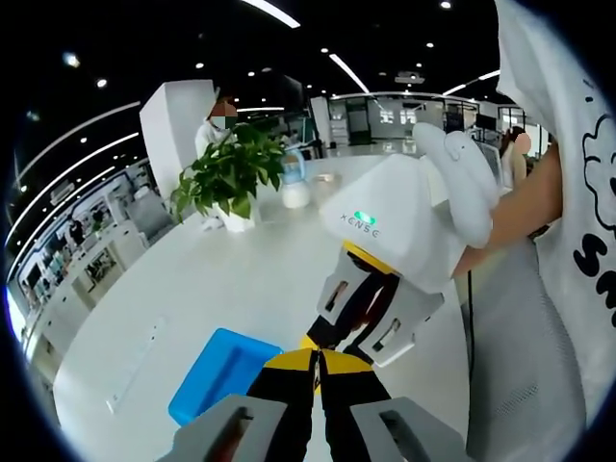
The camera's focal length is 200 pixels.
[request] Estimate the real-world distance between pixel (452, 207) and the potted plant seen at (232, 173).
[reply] Approx. 50.5 centimetres
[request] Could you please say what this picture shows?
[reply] It shows a gripper working over a light-coloured table in an office, with a second, hand-held gripper beside it.
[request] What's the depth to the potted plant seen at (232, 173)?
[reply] Approx. 46.3 centimetres
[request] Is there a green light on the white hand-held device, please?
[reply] Yes, there is a green light on it.
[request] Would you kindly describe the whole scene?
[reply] A wide-angle view shows two grippers with yellow and black parts meeting over a pale table, one of them a white device held by a person in a white top. A blue tray, a leafy plant in a white pot and a pitcher are also on the table. Behind them is a large office with a dark ceiling, bright strip lights and other people.
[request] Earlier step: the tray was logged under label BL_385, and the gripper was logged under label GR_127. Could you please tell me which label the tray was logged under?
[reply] Label BL_385
